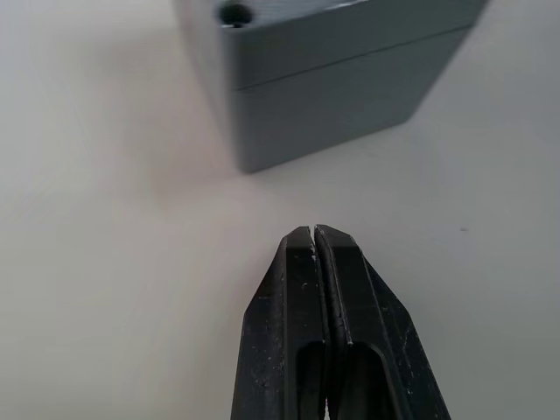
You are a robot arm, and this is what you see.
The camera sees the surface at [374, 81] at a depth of 0.098 m.
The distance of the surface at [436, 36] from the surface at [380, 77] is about 0.017 m.
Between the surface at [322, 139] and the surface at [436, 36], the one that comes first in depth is the surface at [436, 36].
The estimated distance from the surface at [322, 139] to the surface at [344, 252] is 0.055 m.
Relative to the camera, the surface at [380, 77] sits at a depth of 0.097 m.
